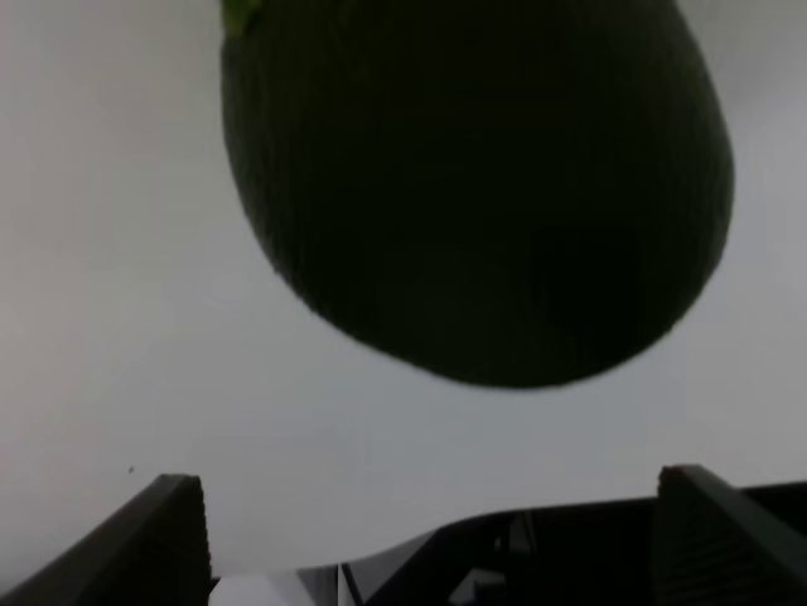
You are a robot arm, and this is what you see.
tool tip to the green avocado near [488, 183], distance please About 0.055 m
